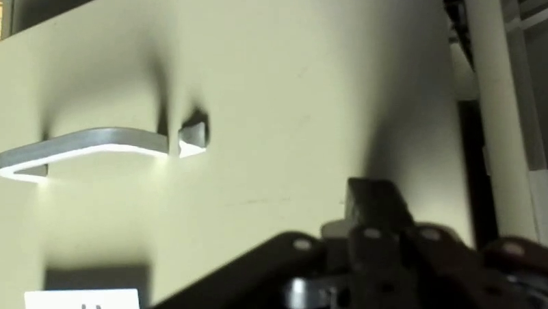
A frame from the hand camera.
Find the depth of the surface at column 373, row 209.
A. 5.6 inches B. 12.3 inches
A. 5.6 inches
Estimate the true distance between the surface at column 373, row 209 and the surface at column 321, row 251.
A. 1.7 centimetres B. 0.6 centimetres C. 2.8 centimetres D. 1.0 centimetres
C. 2.8 centimetres
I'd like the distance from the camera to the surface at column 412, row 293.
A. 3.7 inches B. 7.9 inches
A. 3.7 inches
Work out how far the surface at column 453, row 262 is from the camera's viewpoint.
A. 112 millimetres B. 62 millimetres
A. 112 millimetres
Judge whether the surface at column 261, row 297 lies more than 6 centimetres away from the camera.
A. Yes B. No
A. Yes
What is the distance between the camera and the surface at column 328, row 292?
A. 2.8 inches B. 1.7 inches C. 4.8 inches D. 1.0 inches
C. 4.8 inches
